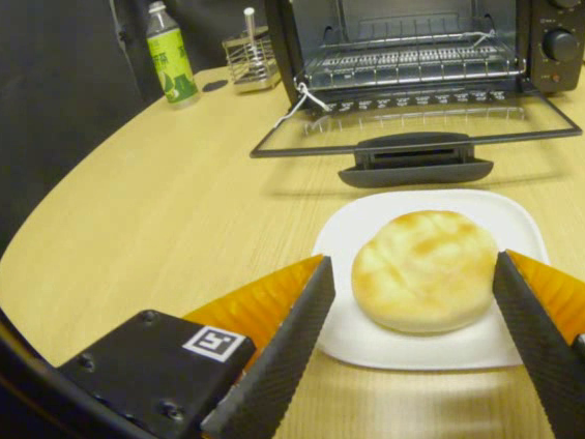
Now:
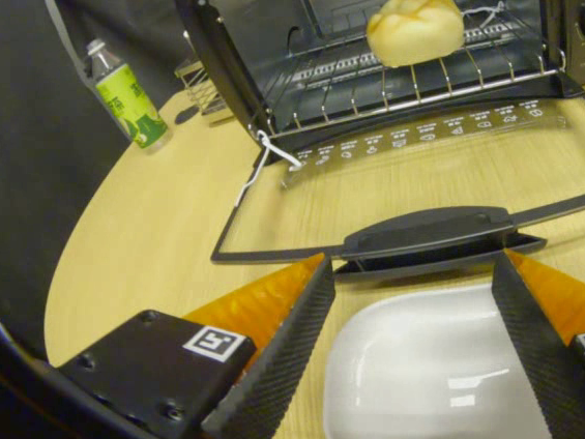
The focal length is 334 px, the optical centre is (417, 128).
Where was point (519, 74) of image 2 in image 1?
[492, 72]
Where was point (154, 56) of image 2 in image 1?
[195, 31]
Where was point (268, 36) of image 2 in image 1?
[313, 27]
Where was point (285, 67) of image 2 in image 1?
[318, 54]
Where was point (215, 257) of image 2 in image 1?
[255, 154]
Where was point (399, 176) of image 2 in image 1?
hidden
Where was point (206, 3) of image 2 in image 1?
out of view
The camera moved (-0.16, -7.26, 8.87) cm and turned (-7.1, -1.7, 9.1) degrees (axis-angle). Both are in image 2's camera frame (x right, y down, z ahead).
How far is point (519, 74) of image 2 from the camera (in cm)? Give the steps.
In image 1: (492, 72)
Lens distortion: too large to triangulate
Depth: about 26.5 cm
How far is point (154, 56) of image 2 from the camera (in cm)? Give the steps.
In image 1: (195, 31)
Lens distortion: too large to triangulate
Depth: about 56.2 cm
